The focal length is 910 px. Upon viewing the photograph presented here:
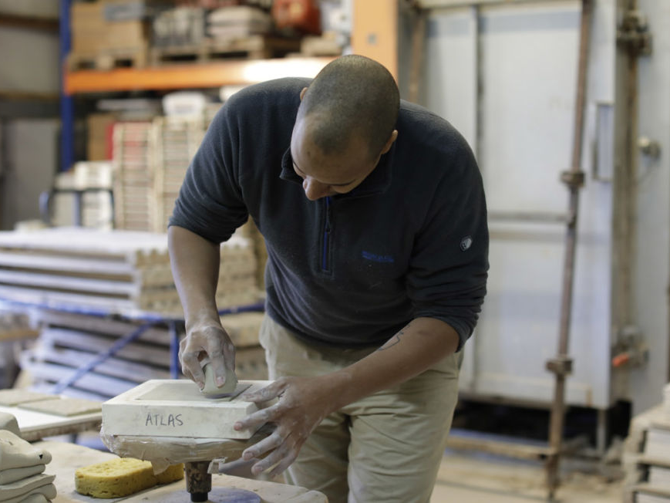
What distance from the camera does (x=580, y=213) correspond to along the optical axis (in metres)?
5.33

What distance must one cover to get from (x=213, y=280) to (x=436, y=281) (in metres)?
0.67

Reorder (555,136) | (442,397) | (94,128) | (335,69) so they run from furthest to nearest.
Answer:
(94,128) → (555,136) → (442,397) → (335,69)

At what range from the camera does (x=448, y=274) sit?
2.36m

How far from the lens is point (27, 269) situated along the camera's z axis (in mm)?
6016

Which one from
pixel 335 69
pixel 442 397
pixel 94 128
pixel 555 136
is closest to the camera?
pixel 335 69

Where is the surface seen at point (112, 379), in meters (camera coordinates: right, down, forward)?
(-1.41, 0.81, 5.74)

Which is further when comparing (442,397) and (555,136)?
(555,136)

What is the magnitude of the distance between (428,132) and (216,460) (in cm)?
98

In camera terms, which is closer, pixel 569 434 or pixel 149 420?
pixel 149 420

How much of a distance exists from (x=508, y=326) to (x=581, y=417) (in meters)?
1.20

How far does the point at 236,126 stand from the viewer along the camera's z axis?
2.45m

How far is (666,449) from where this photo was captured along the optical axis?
171 inches

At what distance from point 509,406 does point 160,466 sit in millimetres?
4695

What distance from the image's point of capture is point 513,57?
5366 millimetres

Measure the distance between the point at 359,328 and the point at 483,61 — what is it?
128 inches

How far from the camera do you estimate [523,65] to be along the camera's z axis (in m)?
5.35

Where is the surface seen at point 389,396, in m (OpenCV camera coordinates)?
(0.16, 0.41, 2.59)

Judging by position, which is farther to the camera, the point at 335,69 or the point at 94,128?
the point at 94,128

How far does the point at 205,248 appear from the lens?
8.65 feet

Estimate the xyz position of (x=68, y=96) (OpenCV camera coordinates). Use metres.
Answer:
(-3.28, -1.90, 11.11)

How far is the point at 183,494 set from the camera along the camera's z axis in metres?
2.32

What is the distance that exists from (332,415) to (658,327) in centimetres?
336
